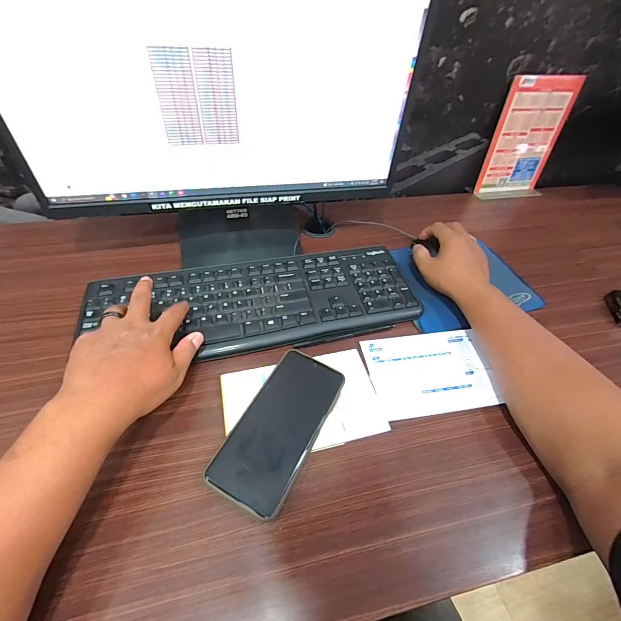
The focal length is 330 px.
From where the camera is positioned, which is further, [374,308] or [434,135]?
[434,135]

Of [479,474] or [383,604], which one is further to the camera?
[479,474]

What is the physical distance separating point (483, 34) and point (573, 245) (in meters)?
0.38

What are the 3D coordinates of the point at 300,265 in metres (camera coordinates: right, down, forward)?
(-0.015, -0.068, 0.501)

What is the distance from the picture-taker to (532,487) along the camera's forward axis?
1.087 feet

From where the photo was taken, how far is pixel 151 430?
349 mm

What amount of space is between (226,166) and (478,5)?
1.468 feet

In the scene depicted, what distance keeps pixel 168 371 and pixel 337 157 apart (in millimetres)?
412

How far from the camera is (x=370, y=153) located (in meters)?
0.52

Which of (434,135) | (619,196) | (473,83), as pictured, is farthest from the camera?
(619,196)

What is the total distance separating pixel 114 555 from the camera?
275mm

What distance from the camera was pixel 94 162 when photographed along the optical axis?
1.429 feet

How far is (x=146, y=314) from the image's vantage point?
1.161ft

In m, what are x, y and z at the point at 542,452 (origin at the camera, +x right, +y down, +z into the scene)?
(0.232, 0.142, 0.334)

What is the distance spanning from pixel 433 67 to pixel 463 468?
0.60m

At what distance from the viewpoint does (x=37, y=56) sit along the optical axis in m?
0.36

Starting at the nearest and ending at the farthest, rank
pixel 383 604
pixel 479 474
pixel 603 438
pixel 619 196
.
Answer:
pixel 383 604, pixel 603 438, pixel 479 474, pixel 619 196

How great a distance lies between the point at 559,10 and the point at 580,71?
13.4 centimetres

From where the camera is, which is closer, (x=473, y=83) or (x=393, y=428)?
(x=393, y=428)

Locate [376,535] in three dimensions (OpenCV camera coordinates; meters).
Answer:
(0.058, 0.199, 0.295)

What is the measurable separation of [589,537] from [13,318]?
66.9cm

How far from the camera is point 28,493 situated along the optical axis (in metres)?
0.22

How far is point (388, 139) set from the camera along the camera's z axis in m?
0.49
